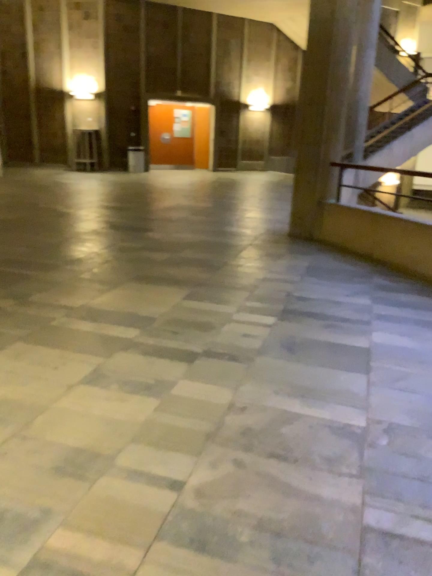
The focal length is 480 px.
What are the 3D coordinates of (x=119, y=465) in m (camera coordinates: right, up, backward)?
(-0.36, -0.68, -1.80)

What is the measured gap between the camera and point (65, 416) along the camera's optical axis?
82.6 inches

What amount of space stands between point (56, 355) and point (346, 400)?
1.55 meters

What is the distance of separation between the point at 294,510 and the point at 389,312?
7.10 ft

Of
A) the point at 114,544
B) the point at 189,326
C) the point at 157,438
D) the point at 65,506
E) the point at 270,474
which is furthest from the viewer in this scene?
the point at 189,326

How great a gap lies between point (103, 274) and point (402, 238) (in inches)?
107

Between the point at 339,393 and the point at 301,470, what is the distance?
64cm

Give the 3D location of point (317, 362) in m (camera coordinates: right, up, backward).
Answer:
(0.56, -0.45, -2.67)

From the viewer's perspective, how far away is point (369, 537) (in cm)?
150

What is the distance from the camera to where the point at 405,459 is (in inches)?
73.9

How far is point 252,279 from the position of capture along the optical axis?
4.14 metres

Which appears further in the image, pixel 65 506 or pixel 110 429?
pixel 110 429

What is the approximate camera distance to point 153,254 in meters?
4.78

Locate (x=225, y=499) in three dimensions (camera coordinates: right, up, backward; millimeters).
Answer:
(34, -739, -1640)

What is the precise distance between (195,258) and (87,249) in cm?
111

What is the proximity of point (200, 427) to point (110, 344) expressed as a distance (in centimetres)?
98

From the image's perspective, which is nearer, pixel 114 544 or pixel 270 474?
pixel 114 544

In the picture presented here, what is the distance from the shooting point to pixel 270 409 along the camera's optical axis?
2.20m

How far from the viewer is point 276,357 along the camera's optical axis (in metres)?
2.71

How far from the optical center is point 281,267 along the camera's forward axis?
14.9 ft

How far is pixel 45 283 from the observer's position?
386cm

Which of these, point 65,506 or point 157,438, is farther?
point 157,438

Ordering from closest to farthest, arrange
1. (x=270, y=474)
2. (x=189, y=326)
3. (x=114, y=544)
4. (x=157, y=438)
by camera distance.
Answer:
(x=114, y=544) < (x=270, y=474) < (x=157, y=438) < (x=189, y=326)
